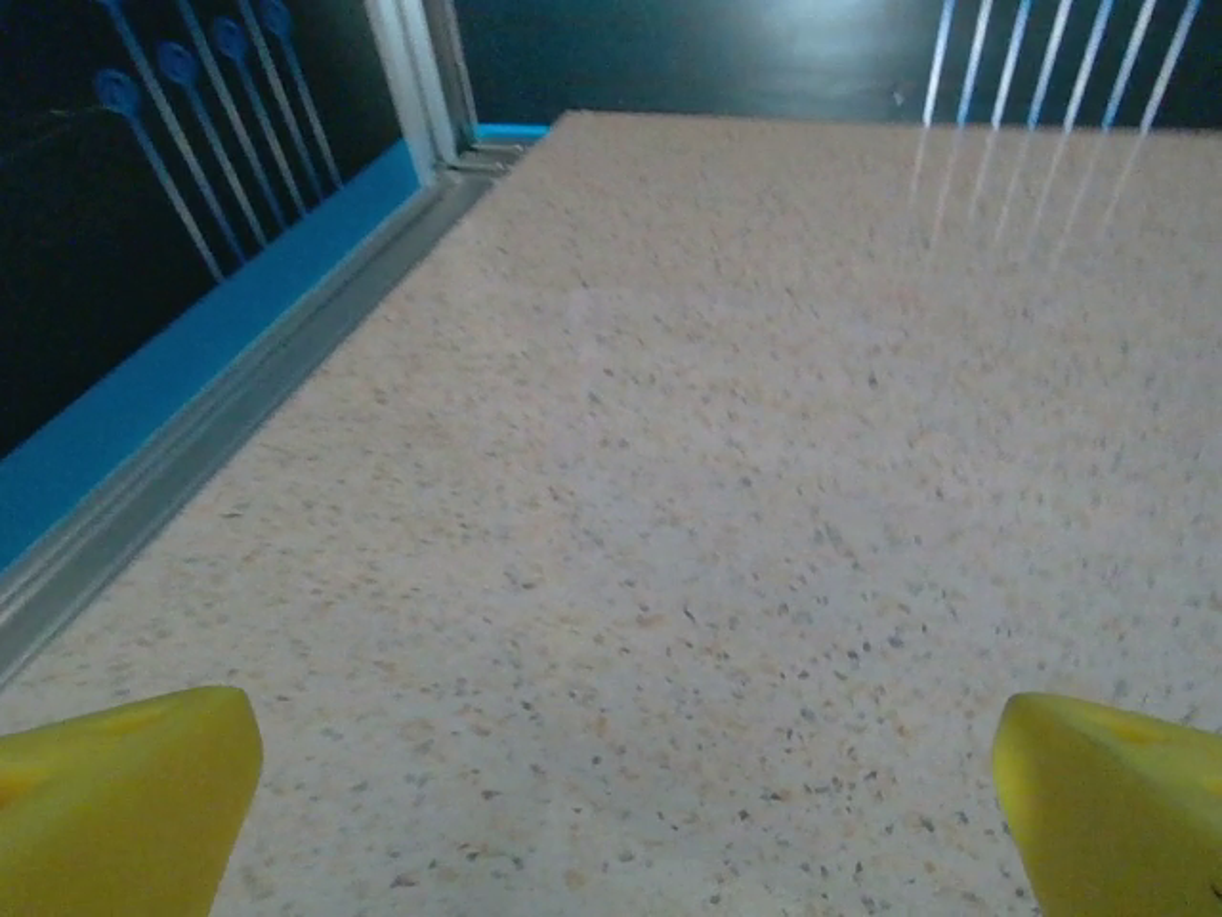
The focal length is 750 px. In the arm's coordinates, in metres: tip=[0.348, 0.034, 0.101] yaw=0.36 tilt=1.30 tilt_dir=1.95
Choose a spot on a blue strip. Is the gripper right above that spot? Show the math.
Blue strip: at (100, 430)
Where the gripper would land: below the image
Error right in the image ~ -0.258 m
Error up in the image ~ 0.218 m
Image right, in the arm's axes = (cos(yaw), sin(yaw)) = (cos(0.36), sin(0.36)) = (0.936, 0.352)
Image up, in the arm's axes = (-sin(yaw), cos(yaw)) = (-0.352, 0.936)
Move = error right * image right + error up * image up = -0.258 * (0.936, 0.352) + 0.218 * (-0.352, 0.936) = (-0.318, 0.113) m
Goal = tip + move = (0.348, 0.034) + (-0.318, 0.113) = (0.030, 0.147) m
Distance to move = sqrt((-0.318)**2 + 0.113**2) = 0.337 m
Lined up (within 0.02 m)? 0.337 >= 0.02, so no
